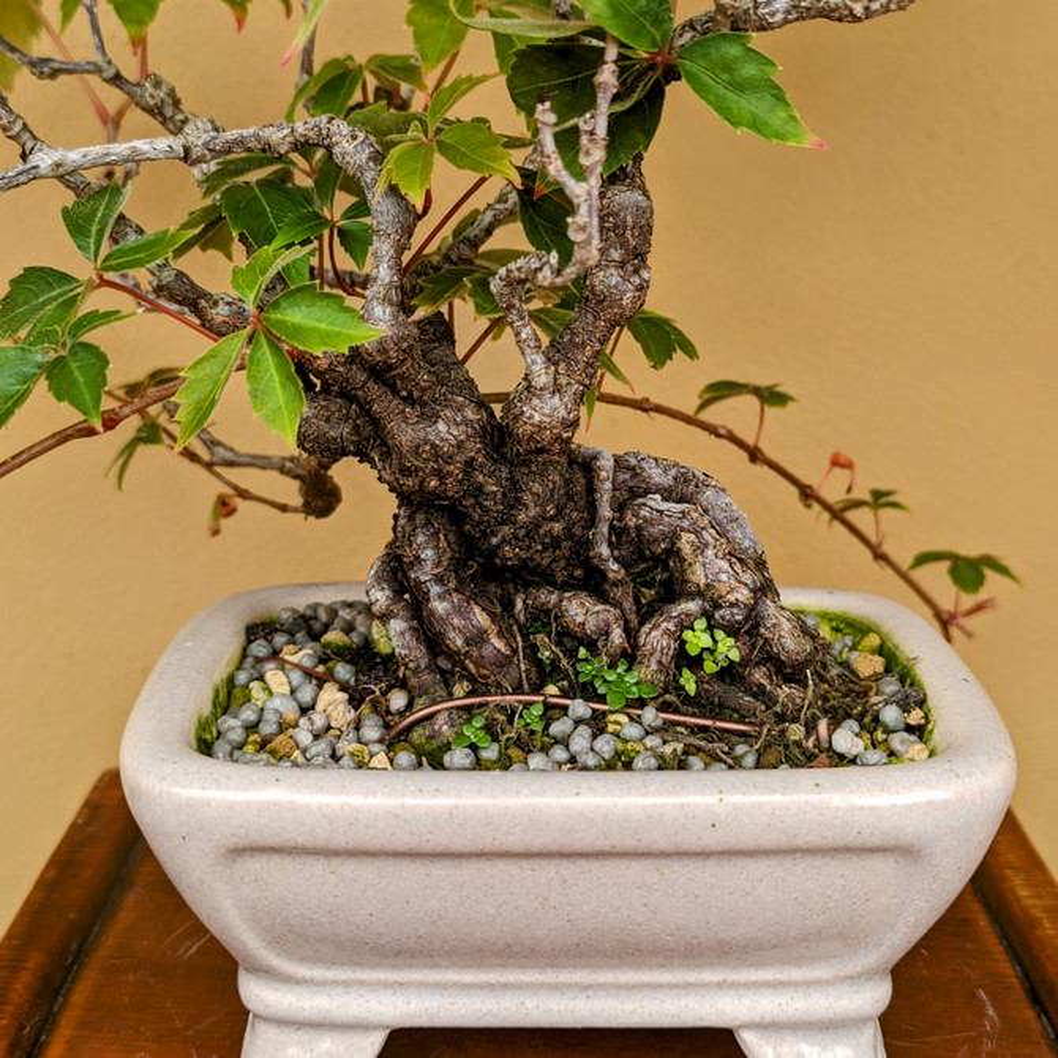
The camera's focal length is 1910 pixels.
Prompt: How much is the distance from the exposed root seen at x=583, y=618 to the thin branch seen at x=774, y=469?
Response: 112 mm

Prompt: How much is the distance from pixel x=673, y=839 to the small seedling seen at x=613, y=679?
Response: 61 mm

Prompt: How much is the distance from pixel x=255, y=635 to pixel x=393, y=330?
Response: 113 mm

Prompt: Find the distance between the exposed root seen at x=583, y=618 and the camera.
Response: 493 mm

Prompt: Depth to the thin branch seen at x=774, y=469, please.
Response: 578 mm

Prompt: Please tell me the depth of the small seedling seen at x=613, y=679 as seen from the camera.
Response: 485 mm

